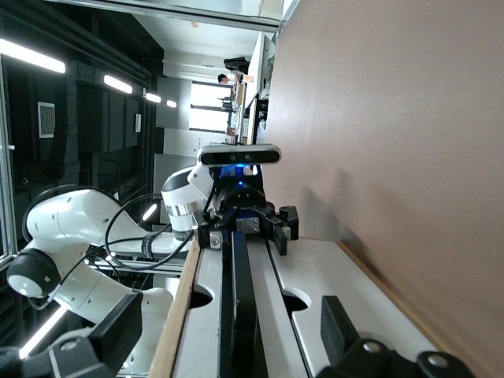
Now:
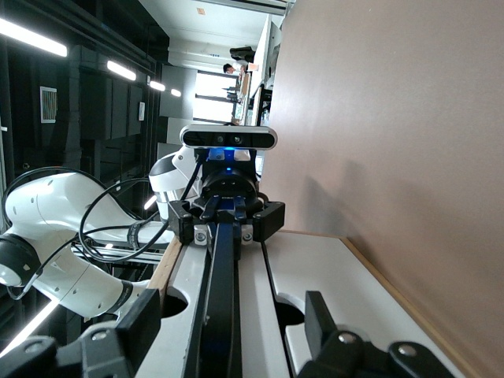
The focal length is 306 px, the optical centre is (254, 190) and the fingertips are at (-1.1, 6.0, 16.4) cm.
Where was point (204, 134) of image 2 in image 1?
[218, 154]
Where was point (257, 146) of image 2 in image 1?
[264, 162]
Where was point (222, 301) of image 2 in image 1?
[246, 291]
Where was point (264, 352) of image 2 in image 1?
[277, 329]
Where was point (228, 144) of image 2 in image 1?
[239, 162]
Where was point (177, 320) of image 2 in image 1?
[207, 309]
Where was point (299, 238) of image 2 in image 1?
[300, 242]
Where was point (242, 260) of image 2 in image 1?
[252, 260]
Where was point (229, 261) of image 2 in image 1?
[246, 261]
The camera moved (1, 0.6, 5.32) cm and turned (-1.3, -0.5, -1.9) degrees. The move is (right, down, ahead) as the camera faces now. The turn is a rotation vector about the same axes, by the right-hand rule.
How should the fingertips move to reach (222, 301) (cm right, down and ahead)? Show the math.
In image 1: (246, 291)
Lens distortion: small
With the camera's turn undone = (246, 291) rotated by (1.3, 0.5, 1.9) degrees = (246, 283)
Disparity in x = 246 - 222 = 24 px
Pixels from centre = 246 - 254 = -8 px
Depth = (focal length × move right - pixels from centre × move ahead) / disparity = (306 × 1 - (-8) × 5.32) / 24 = (306 - (-42.56)) / 24 = 348.56 / 24 = 14.5 cm
Right of the camera = (x - centre x) × depth / focal length = (222 - 254) × 14.5 / 306 = -1.5 cm
Down from the camera = (y - centre y) × depth / focal length = (301 - 190) × 14.5 / 306 = 5.3 cm
Offset = (right, down, depth) - fingertips = (-1.5, 5.3, 14.5) - (-1.1, 6.0, 16.4) = (-0.4, -0.7, -1.9) cm
Between the fingers? yes
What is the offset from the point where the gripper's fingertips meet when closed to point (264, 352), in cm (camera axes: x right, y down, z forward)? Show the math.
In image 1: (277, 329)
Lens distortion: small
With the camera's turn undone = (277, 329) rotated by (1.3, 0.5, 1.9) degrees = (275, 322)
Disparity in y = 322 - 352 = -30 px
Pixels from centre = 322 - 190 = 132 px
Depth = (focal length × move down - pixels from centre × move ahead) / disparity = (306 × 0.6 - 132 × 5.32) / (-30) = (183.6 - 702.24) / (-30) = -518.64 / (-30) = 17.3 cm
Right of the camera = (x - centre x) × depth / focal length = (264 - 254) × 17.3 / 306 = 0.6 cm
Down from the camera = (y - centre y) × depth / focal length = (352 - 190) × 17.3 / 306 = 9.2 cm
Offset = (right, down, depth) - fingertips = (0.6, 9.2, 17.3) - (-1.1, 6.0, 16.4) = (1.7, 3.2, 0.9) cm
Between the fingers? no
